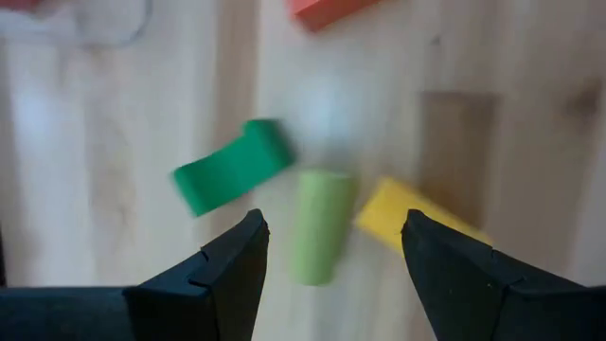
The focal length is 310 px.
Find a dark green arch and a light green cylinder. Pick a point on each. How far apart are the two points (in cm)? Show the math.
Dark green arch: at (230, 169), depth ≈ 17.1 cm
Light green cylinder: at (319, 225), depth ≈ 15.3 cm
Difference across the image ≈ 5.6 cm
Depth difference = 17.1 - 15.3 = 1.8 cm
Distance = √(difference across the image² + depth difference²) = √(5.6² + 1.8²) = 5.9 cm
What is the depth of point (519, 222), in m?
0.156
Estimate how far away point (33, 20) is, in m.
0.209
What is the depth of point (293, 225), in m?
0.187
